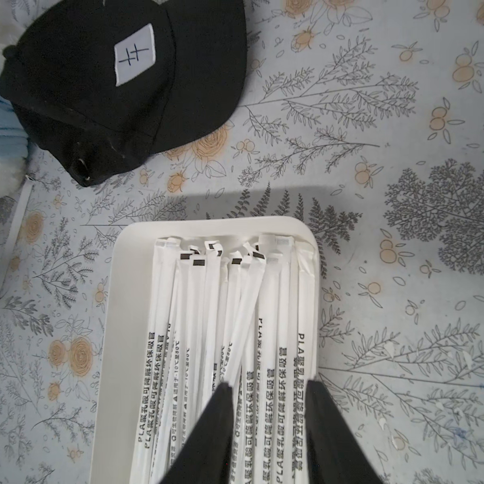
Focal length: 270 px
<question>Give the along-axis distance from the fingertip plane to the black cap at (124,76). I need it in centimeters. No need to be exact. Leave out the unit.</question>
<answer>24</answer>
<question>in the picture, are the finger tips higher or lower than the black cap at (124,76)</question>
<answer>lower</answer>
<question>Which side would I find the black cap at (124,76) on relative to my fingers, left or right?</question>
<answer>left</answer>
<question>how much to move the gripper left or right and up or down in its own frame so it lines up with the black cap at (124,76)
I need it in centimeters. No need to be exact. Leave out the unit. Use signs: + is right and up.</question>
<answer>[-15, 10]</answer>
